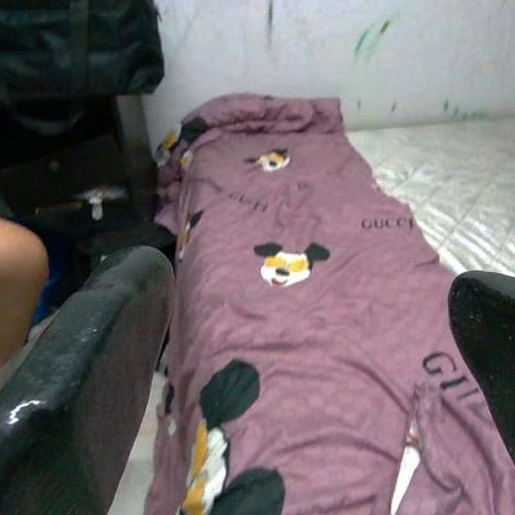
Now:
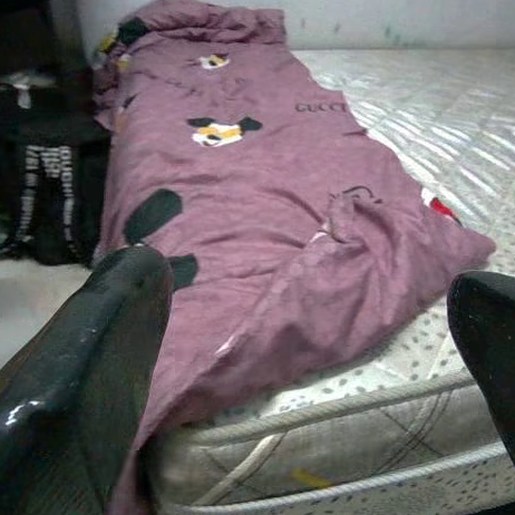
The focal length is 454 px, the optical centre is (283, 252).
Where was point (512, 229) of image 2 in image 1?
out of view
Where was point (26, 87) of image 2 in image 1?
[99, 201]
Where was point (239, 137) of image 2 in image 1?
[307, 272]
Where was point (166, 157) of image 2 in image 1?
[238, 311]
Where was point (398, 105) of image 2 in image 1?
[467, 209]
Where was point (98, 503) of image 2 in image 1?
on the gripper
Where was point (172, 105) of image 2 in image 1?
[238, 227]
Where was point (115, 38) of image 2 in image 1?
[178, 137]
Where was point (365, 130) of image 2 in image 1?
[436, 257]
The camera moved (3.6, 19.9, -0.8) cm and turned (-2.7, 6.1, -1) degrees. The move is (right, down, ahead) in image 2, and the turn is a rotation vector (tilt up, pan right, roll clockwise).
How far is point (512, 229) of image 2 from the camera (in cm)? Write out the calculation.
In image 1: out of view, so can't triangulate
Depth ≈ 59.4 cm
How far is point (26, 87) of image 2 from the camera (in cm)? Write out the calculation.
In image 1: (99, 201)
Lens distortion: small
With the camera's turn undone = (99, 201) rotated by (2.7, -6.1, 1) degrees = (40, 172)
Disparity in y = 172 − 87 = 85 px
Pixels from centre = 172 − 252 = -80 px
Depth = (focal length × move down − pixels from centre × move ahead) ÷ disparity = (454 × 19.9 − (-80) × (-0.8)) ÷ 85 = (9034.6 − 64) ÷ 85 = 8970.6 ÷ 85 = 105.5 cm
